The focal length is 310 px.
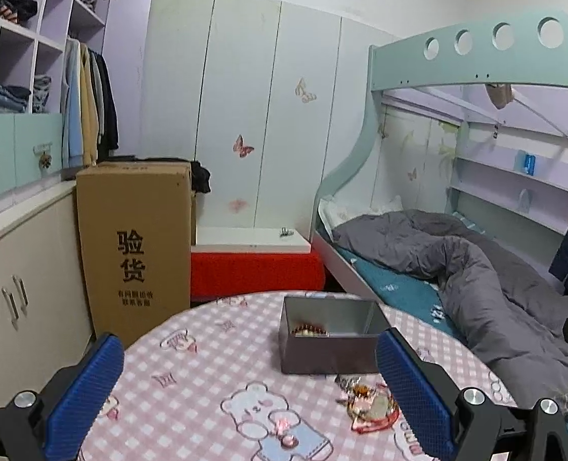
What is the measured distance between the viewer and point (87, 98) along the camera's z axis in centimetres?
104.4

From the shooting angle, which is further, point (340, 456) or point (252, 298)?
point (252, 298)

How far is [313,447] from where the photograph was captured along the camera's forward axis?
10.54 inches

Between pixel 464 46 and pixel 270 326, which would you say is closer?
pixel 270 326

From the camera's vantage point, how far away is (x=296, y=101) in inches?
69.69

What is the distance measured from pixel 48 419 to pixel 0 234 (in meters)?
0.785

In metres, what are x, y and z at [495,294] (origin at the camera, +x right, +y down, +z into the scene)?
(0.748, 0.209, 0.895)

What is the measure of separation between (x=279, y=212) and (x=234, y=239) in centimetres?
39.8

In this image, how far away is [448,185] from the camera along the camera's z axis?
2237mm

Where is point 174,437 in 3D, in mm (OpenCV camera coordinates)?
(-106, 211, 253)

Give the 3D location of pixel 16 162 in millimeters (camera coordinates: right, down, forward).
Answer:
(-809, -226, 680)

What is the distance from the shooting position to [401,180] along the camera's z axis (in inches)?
83.15

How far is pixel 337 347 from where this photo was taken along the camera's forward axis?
366 mm

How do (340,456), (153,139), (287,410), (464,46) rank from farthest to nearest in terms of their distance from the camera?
(153,139)
(464,46)
(287,410)
(340,456)

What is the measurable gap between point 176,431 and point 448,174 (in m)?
2.493

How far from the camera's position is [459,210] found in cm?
224.6

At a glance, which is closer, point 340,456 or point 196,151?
point 340,456

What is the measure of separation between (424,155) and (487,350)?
1.685 metres

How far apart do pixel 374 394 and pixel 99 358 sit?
36.1 cm

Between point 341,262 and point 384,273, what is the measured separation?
26.5cm

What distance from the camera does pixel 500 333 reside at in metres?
0.719

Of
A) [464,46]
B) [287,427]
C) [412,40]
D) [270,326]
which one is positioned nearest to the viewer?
[287,427]

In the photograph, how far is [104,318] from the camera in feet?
3.783
